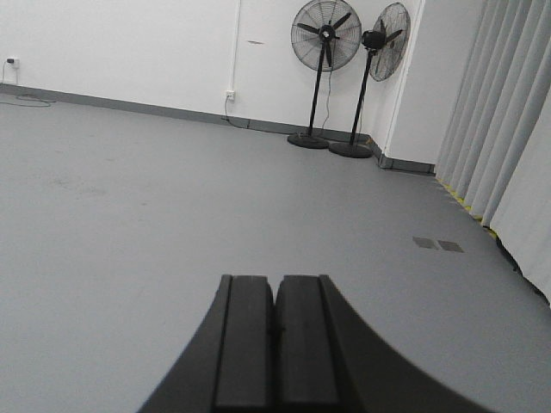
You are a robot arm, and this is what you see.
Point column 457, row 166 from point column 507, row 225, distance? (Unit: feet) Return JSON.
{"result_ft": 2.8}

Point column 56, row 115 from point column 236, row 56, distance? (Unit: feet) Return JSON.
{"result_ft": 5.3}

Point column 68, row 95 from point column 248, row 194, distance? (Unit: feet) Return JSON.
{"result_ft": 8.0}

Hey, which is nearer the camera, point column 248, row 194 or point column 56, row 115? Return JSON.
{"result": "point column 248, row 194"}

Which is the more distant of point column 507, row 225 and point column 68, row 95? Return JSON.
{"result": "point column 68, row 95"}

